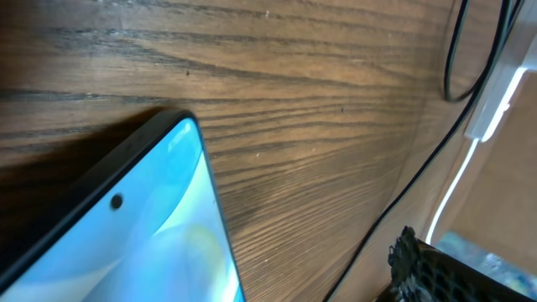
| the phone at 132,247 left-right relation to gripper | left |
